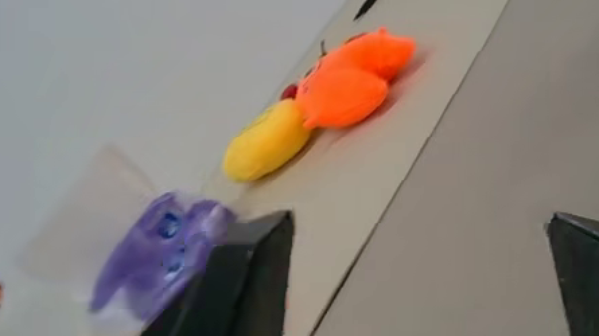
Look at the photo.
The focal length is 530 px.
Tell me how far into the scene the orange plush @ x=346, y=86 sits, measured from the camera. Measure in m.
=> 0.418 meters from the camera.
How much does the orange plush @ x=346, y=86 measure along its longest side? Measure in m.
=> It measures roughly 0.106 meters.
